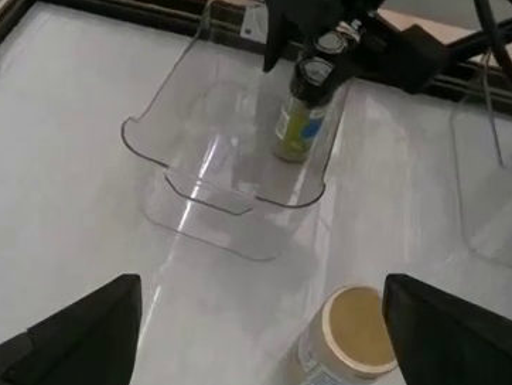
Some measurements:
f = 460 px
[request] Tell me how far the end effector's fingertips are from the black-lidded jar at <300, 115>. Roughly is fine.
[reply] Something like 372 mm.
